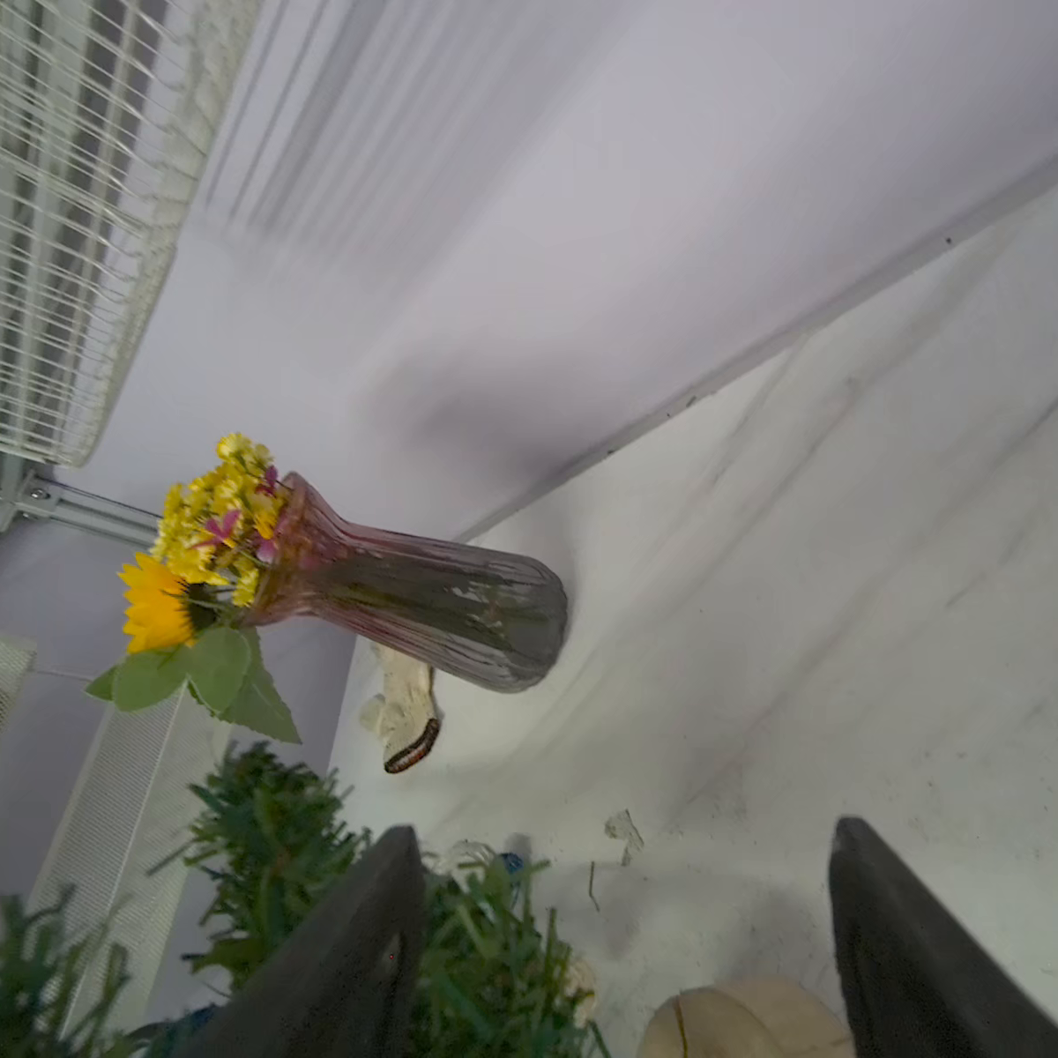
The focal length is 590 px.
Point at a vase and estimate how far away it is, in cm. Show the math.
Location: (467, 607)
Edge pixels: (276, 548), (565, 629)
Size in pixels = √((565 − 276)² + (629 − 548)²) = 300 px
True size ≈ 20.6 cm
Distance from the camera = focal length × true size / size in pixels = 590 × 20.6 / 300 = 40.5 cm
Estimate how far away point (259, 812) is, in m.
0.149
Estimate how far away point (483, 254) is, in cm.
39.3
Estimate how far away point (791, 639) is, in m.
0.326
